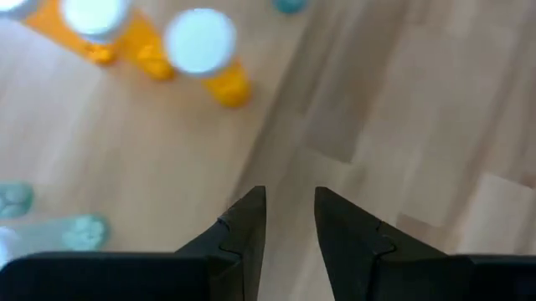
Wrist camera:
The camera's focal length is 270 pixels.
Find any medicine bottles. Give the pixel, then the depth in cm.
(201, 51), 10.4 cm
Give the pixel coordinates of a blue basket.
I can't tell, because I don't see any blue basket.
